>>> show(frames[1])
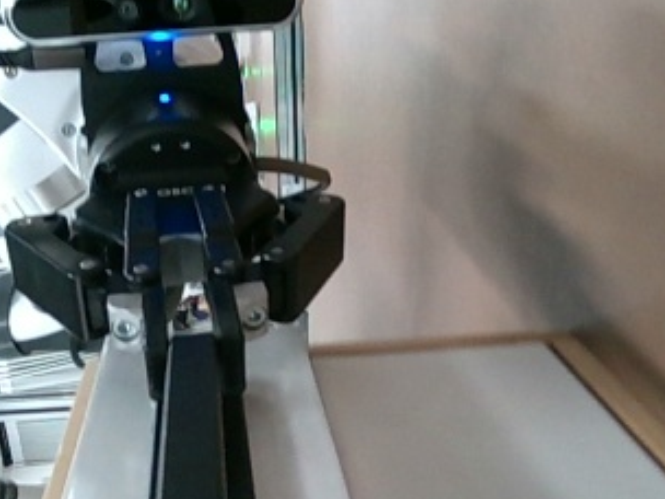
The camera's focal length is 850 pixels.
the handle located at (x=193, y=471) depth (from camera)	169 mm
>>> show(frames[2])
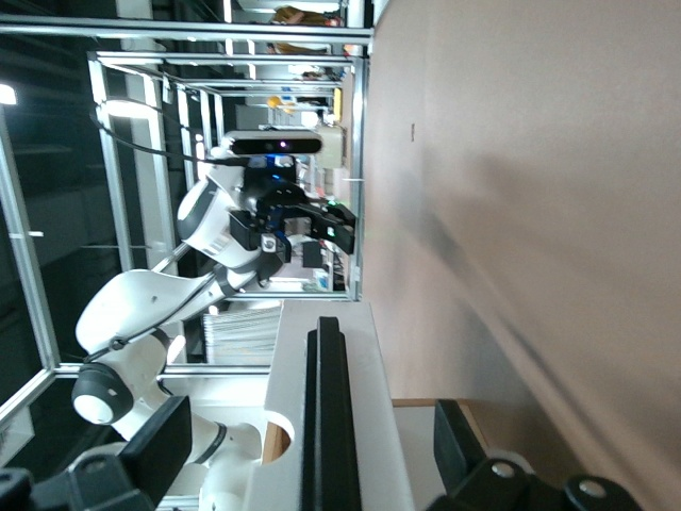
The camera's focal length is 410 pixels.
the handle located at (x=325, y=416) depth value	190 mm
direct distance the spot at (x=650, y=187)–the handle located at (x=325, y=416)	184 mm
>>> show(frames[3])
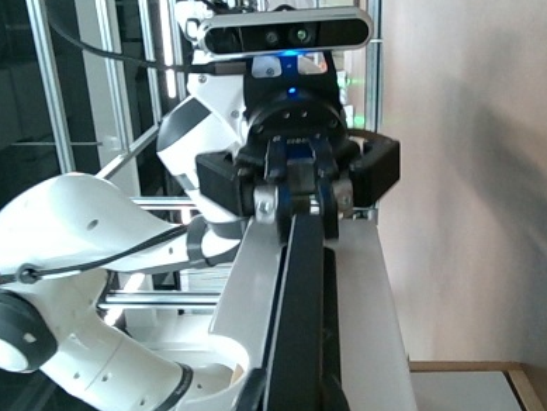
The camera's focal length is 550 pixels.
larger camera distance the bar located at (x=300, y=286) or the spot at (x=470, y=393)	the spot at (x=470, y=393)
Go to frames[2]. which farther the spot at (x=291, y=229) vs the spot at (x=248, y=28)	the spot at (x=248, y=28)
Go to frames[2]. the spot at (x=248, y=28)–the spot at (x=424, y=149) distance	808 mm
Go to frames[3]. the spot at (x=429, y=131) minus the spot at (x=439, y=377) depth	370 mm
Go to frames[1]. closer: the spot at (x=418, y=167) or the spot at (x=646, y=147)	the spot at (x=646, y=147)
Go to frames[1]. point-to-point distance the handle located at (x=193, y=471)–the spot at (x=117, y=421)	84 mm
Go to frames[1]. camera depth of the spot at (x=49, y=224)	313 mm
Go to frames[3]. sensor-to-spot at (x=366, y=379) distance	178 mm
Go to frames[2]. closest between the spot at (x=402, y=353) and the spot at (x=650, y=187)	the spot at (x=650, y=187)
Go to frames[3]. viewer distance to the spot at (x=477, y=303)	504 mm
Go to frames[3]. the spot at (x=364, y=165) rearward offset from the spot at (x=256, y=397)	152 mm
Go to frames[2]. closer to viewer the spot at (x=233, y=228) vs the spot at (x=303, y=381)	the spot at (x=303, y=381)
